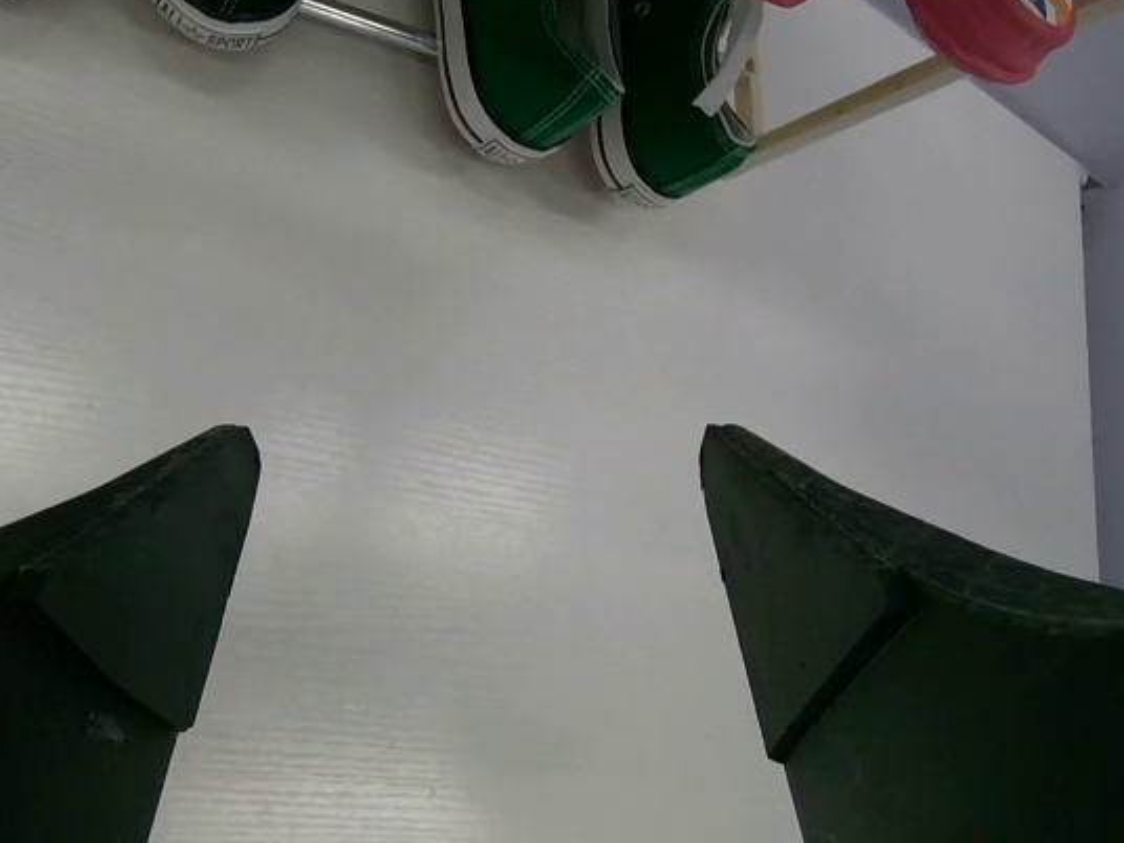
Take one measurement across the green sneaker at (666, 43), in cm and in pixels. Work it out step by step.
Physical size ≈ 7.0 cm
Edges: (597, 47), (752, 39)
Size in pixels = √((752 − 597)² + (47 − 39)²) = 155 px
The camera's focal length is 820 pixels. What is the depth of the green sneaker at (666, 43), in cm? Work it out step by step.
Depth = focal length × physical size / size in pixels = 820 × 7.0 / 155 = 37.0 cm
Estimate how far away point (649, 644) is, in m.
0.44
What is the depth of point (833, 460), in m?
0.55
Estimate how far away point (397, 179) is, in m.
0.40
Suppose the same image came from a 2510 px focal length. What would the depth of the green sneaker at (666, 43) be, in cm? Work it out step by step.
Depth = focal length × physical size / size in pixels = 2510 × 7.0 / 155 = 113.4 cm
